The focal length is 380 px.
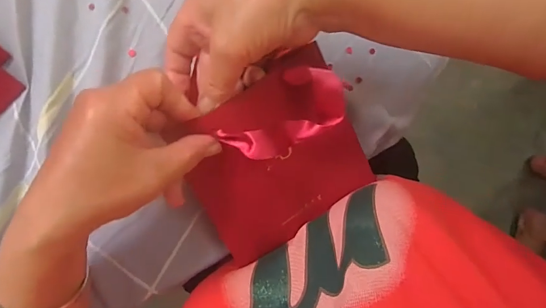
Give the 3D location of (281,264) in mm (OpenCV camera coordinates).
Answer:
(6, 84, 291)

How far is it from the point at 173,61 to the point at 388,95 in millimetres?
186

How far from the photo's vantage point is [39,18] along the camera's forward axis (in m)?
0.304

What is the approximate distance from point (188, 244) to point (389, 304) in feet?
0.566

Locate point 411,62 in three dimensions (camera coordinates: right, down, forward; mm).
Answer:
(122, -81, 338)

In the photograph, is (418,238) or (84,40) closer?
(418,238)

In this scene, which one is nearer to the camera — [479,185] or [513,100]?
[513,100]

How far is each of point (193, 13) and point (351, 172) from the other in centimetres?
17.7

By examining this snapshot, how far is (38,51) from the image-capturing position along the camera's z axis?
307mm

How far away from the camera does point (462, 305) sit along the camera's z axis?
0.205 metres

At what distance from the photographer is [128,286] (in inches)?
12.63

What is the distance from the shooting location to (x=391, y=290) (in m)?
0.230

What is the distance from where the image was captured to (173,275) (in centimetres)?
32.4

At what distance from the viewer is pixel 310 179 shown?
0.316m

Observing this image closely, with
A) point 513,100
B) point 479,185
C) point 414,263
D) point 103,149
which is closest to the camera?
point 103,149

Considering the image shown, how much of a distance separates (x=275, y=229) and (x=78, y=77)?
0.665ft

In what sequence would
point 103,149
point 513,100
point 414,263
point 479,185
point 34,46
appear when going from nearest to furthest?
point 103,149, point 414,263, point 34,46, point 513,100, point 479,185

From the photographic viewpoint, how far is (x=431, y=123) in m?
1.399

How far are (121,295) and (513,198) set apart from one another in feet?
4.365

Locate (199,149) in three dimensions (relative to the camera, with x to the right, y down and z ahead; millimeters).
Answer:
(-48, -3, 248)

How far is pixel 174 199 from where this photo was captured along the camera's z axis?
26.2 centimetres

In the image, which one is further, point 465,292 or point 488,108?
point 488,108

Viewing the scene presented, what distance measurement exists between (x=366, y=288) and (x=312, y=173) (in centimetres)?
10.7
